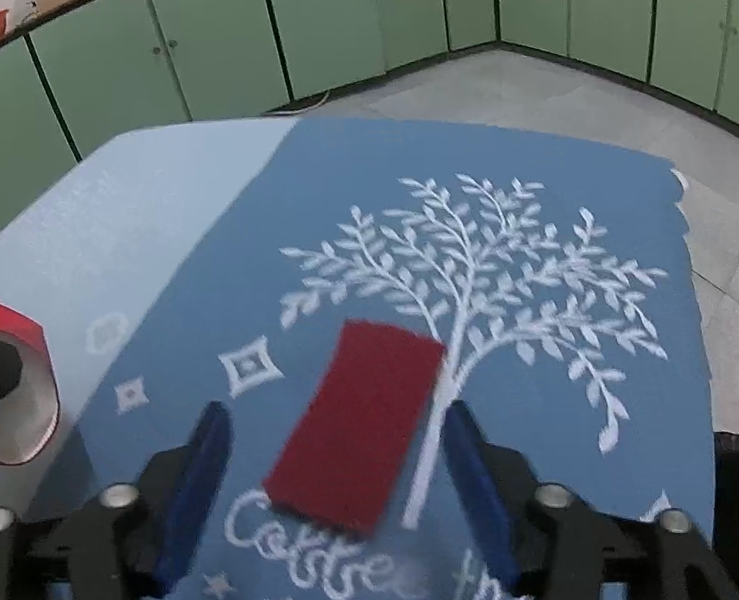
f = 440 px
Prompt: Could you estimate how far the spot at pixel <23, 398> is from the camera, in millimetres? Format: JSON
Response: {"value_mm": 117}

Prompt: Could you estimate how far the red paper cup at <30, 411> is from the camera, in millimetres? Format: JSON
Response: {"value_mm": 118}

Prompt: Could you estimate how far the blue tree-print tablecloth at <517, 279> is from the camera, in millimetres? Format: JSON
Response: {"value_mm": 215}

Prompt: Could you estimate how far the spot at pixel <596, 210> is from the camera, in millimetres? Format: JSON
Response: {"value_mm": 247}

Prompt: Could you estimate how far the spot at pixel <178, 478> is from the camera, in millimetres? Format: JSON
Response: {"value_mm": 80}

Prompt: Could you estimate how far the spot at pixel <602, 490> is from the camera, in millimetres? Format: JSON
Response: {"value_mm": 137}

